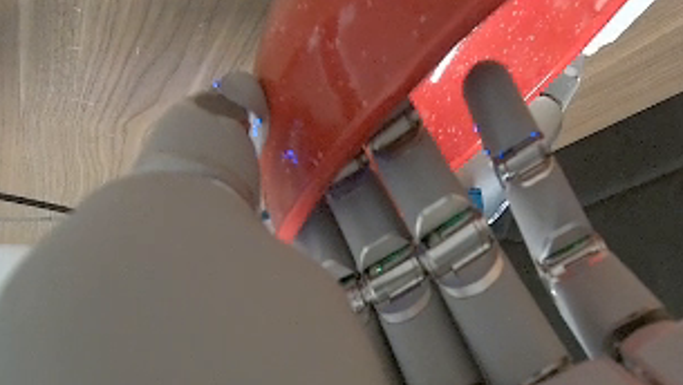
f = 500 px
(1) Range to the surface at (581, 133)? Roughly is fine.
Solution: 64 centimetres
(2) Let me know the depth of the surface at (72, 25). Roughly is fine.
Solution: 33 centimetres
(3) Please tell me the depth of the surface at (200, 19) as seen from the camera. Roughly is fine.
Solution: 34 centimetres
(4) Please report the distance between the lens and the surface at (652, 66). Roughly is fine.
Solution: 48 centimetres
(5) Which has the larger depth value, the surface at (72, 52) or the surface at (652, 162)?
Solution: the surface at (652, 162)
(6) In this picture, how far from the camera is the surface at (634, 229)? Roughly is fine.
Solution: 59 centimetres
